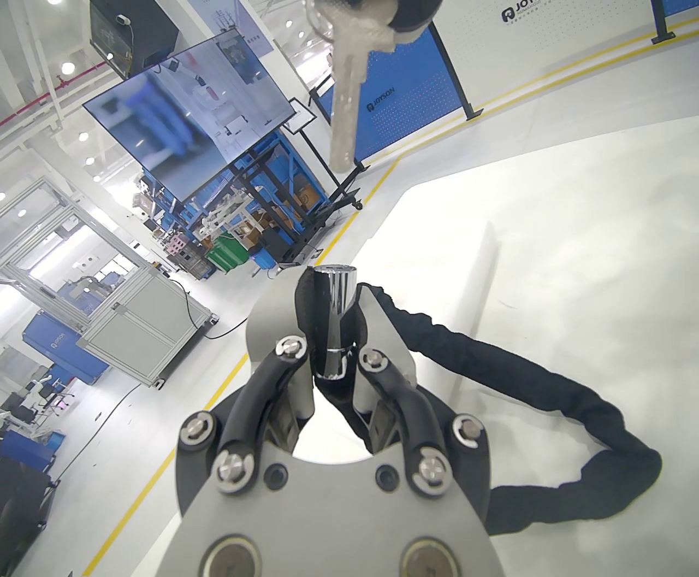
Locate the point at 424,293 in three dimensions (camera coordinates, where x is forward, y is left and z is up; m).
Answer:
(0.335, -0.116, 0.000)

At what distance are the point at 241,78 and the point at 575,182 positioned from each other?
2.622 metres

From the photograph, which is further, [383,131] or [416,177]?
[383,131]

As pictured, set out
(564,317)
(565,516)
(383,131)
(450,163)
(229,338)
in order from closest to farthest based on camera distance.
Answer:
1. (565,516)
2. (564,317)
3. (450,163)
4. (229,338)
5. (383,131)

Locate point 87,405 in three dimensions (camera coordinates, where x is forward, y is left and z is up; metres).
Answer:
(4.332, 4.362, -1.989)

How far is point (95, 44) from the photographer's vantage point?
93.65 inches

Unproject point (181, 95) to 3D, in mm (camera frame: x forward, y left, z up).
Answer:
(1814, 1117, 1443)

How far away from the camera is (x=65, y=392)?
6334 mm

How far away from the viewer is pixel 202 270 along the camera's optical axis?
17.053ft

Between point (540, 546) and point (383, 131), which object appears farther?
point (383, 131)

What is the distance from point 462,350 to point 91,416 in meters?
5.352

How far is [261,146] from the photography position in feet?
8.657

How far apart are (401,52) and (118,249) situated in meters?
3.261

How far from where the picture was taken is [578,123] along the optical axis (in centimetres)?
134.1

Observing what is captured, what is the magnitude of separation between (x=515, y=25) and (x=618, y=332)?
288.9cm

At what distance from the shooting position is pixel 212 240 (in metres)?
4.107

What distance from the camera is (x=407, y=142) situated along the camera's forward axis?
3.137 m

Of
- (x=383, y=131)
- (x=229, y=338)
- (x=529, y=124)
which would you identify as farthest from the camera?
(x=383, y=131)

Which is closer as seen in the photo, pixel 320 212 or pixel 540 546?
pixel 540 546

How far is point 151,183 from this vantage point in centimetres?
424.0

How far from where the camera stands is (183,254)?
5117mm

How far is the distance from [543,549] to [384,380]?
0.191 metres

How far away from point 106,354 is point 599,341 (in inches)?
125.83
